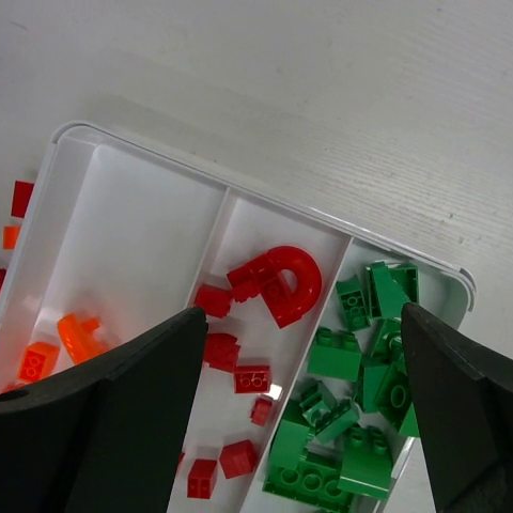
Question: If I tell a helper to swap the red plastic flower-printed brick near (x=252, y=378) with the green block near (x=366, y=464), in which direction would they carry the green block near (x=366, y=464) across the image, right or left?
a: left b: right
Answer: a

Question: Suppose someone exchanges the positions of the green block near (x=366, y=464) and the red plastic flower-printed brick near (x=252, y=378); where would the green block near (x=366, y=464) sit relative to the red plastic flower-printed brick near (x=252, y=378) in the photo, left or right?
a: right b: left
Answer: b

